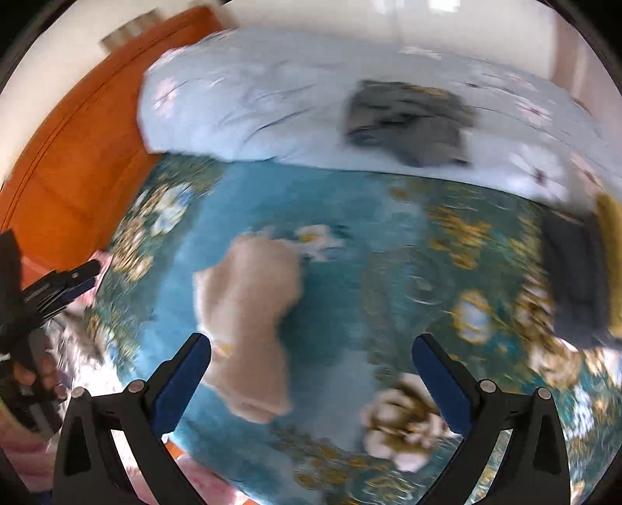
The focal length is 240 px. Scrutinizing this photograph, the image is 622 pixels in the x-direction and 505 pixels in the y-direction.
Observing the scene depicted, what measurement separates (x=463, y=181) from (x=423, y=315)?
0.888ft

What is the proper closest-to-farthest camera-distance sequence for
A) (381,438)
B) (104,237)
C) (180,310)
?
1. (381,438)
2. (180,310)
3. (104,237)

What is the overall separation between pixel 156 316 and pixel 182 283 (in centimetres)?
11.1

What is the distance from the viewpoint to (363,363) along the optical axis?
0.343 m

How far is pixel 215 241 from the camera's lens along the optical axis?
0.541 m

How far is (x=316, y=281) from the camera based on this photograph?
17.00 inches

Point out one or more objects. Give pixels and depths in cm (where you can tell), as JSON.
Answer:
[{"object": "grey garment", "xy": [407, 121]}, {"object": "headboard", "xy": [77, 162]}, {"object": "quilt", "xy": [240, 101]}, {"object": "cream garment", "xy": [249, 310]}, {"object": "blanket", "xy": [350, 303], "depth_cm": 39.1}]

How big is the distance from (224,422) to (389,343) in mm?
341

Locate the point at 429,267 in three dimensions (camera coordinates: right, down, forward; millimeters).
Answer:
(196, 7, 355)

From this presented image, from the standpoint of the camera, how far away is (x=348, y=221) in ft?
1.487

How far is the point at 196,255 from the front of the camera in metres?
0.532

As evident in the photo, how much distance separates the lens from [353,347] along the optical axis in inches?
14.12

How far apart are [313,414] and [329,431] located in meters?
0.041

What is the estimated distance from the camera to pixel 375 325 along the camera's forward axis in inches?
14.14

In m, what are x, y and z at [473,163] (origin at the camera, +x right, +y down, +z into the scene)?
(0.316, -0.192, 0.350)

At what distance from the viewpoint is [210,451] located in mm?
342

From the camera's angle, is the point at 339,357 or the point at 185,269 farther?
the point at 185,269
